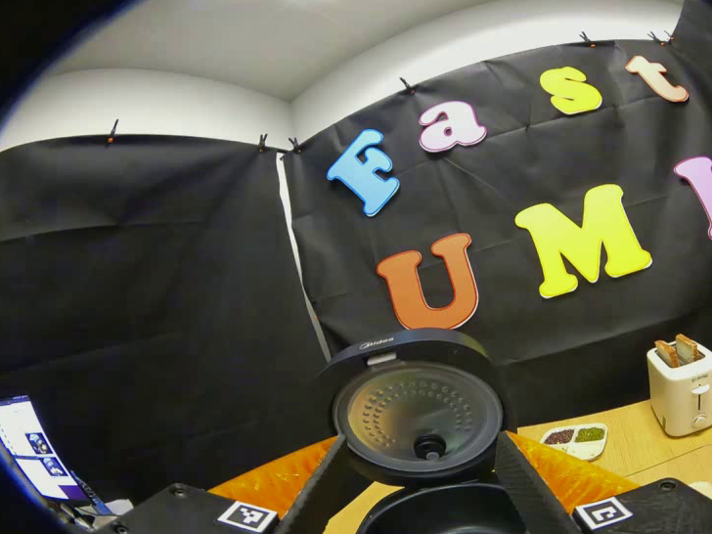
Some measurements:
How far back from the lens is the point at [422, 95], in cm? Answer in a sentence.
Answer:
The distance between the lens and the point at [422, 95] is 104.4 centimeters.
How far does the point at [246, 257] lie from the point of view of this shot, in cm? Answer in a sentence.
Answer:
From the viewpoint of this photo, the point at [246, 257] is 104.4 centimeters away.
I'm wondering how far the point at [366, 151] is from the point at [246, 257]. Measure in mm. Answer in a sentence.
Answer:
Measured in 3D, the distance from the point at [246, 257] to the point at [366, 151] is 613 millimeters.
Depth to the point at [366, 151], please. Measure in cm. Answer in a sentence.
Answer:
The distance between the lens and the point at [366, 151] is 112.5 centimeters.
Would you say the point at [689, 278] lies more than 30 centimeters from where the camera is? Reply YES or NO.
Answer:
YES
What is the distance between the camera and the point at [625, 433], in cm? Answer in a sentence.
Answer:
Measured from the camera, the point at [625, 433] is 33.8 centimeters away.
